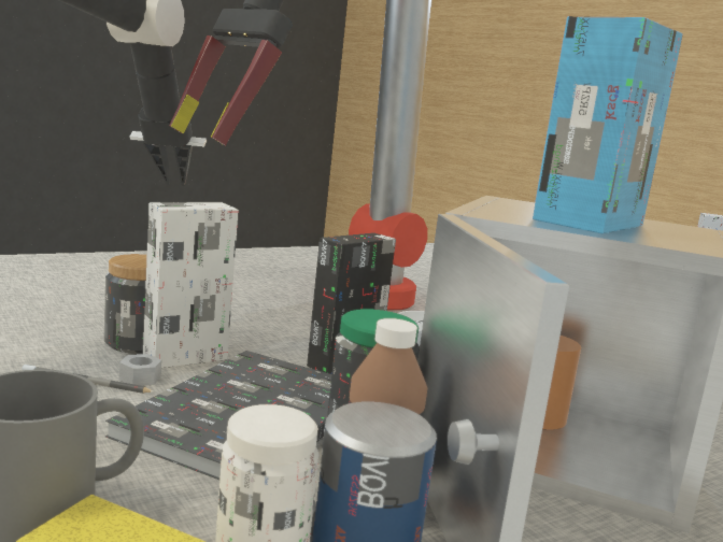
Q: how far away is the box at <606, 123> from the camera in this shot
A. 0.592 m B. 0.376 m
A: A.
Q: How far into the scene is the spot at <678, 481>, counting from the camera?
A. 1.341 m B. 0.283 m C. 0.130 m D. 0.616 m
A: D.
Q: Order the nut at <140, 369> and the jar at <268, 475> by distance to the camera: which is closest?
A. the nut B. the jar
A: B.
Q: i need the depth for the spot at <466, 291>
A. 0.536 m B. 0.244 m C. 2.584 m D. 1.177 m
A: A.
Q: How far away does the spot at <250, 537> sit from the point where this was shot?
A. 0.123 m B. 0.441 m C. 0.233 m
A: B.
